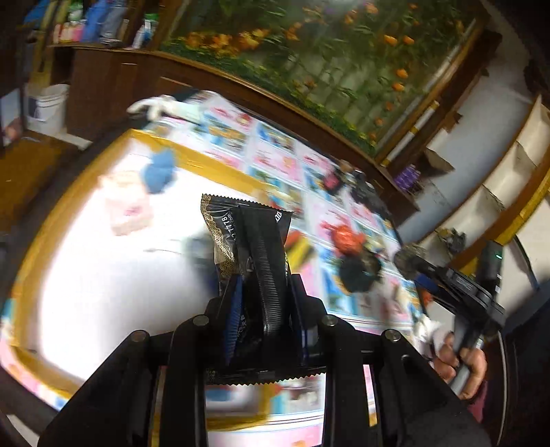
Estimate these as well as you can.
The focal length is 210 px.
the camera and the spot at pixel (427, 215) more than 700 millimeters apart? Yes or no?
Yes
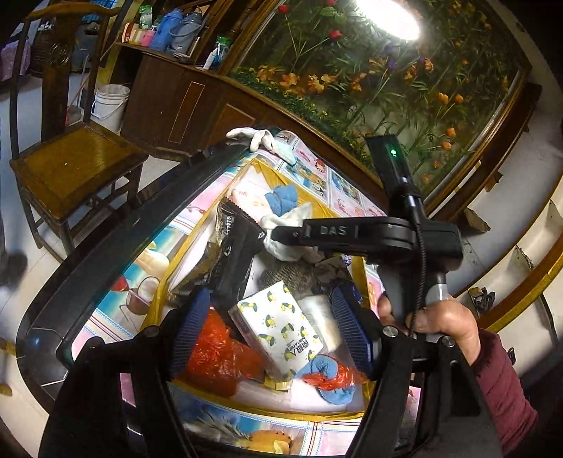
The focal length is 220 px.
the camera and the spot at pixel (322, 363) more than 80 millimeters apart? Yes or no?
Yes
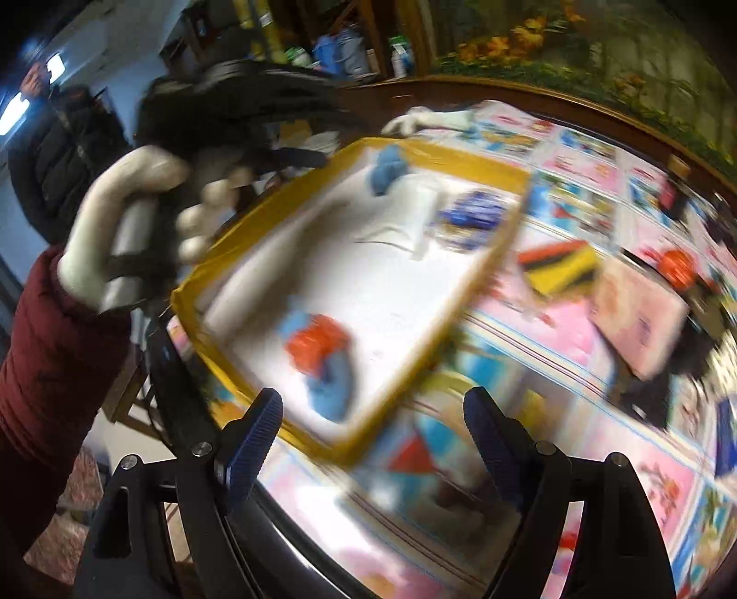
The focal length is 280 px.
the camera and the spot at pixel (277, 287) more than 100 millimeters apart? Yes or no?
Yes
